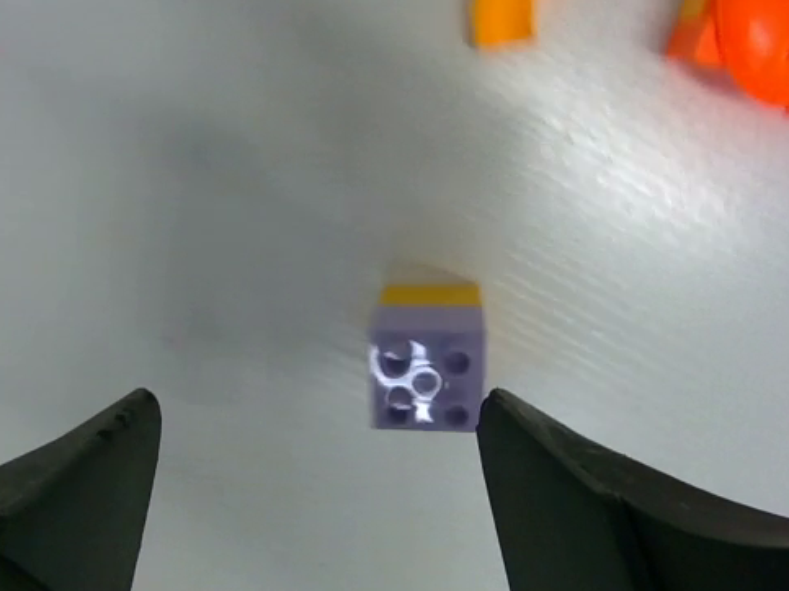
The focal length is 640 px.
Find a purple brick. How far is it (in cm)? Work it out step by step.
Position in the image: (425, 348)
Edges: (427, 307), (427, 430)
Size in pixels = 430 - 307 = 123 px
Actual size ≈ 3.5 cm
Depth = focal length × actual size / size in pixels = 640 × 3.5 / 123 = 18.2 cm
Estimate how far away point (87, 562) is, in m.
0.103
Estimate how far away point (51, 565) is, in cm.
9.0
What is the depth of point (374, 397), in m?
0.181
